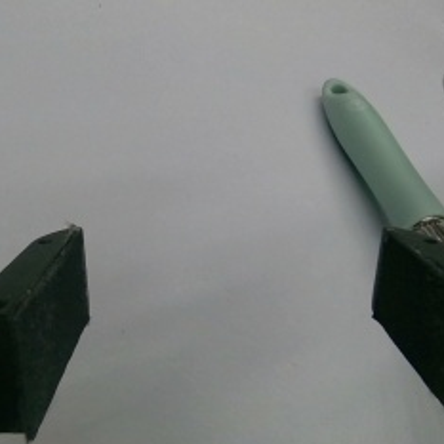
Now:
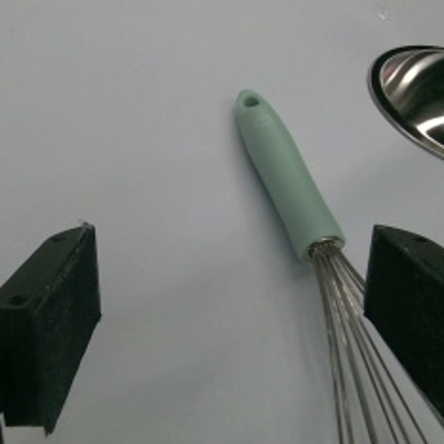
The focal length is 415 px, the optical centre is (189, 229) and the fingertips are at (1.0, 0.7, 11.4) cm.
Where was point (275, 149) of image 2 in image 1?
[370, 132]
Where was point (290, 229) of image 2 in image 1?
[387, 210]
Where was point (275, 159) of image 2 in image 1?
[370, 141]
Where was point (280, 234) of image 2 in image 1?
[376, 215]
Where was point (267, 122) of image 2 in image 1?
[359, 108]
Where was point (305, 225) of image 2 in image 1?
[406, 205]
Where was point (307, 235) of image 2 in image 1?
[410, 214]
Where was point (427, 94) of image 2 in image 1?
out of view
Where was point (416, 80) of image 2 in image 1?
out of view
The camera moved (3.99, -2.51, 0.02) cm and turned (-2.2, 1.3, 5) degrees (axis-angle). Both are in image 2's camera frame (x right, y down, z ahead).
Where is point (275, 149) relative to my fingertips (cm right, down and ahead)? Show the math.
Same point in image 1: (370, 132)
Lens distortion: small
With the camera's turn undone = (370, 132) rotated by (2.2, -1.3, -5) degrees = (351, 101)
Shift in x = 351 - 275 = 76 px
Pixels from centre = 351 - 189 = 162 px
Depth = (focal length * move right - pixels from centre * move ahead) / shift = (415 * 3.99 - 162 * 0.02) / 76 = (1655.85 - 3.24) / 76 = 1652.61 / 76 = 21.7 cm
Right of the camera = (x - centre x) * depth / focal length = (275 - 189) * 21.7 / 415 = 4.5 cm
Down from the camera = (y - centre y) * depth / focal length = (149 - 229) * 21.7 / 415 = -4.2 cm
From the fingertips = (right, down, depth) - fingertips = (4.5, -4.2, 21.7) - (1.0, 0.7, 11.4) = (3.5, -4.9, 10.3) cm
Between the fingers? no
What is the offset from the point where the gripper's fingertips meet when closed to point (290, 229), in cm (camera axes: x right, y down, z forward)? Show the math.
Same point in image 1: (387, 210)
Lens distortion: small
With the camera's turn undone = (387, 210) rotated by (2.2, -1.3, -5) degrees = (373, 178)
Shift in x = 373 - 290 = 83 px
Pixels from centre = 373 - 189 = 184 px
Depth = (focal length * move right - pixels from centre * move ahead) / shift = (415 * 3.99 - 184 * 0.02) / 83 = (1655.85 - 3.68) / 83 = 1652.17 / 83 = 19.9 cm
Right of the camera = (x - centre x) * depth / focal length = (290 - 189) * 19.9 / 415 = 4.8 cm
Down from the camera = (y - centre y) * depth / focal length = (229 - 229) * 19.9 / 415 = 0.0 cm
From the fingertips = (right, down, depth) - fingertips = (4.8, 0.0, 19.9) - (1.0, 0.7, 11.4) = (3.8, -0.7, 8.5) cm
Between the fingers? no
